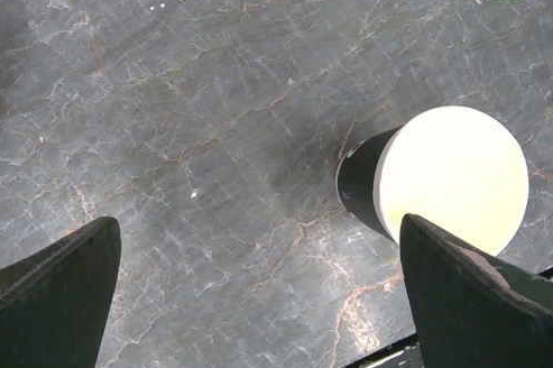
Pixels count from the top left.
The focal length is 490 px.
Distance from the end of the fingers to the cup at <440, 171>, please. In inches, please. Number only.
5.7
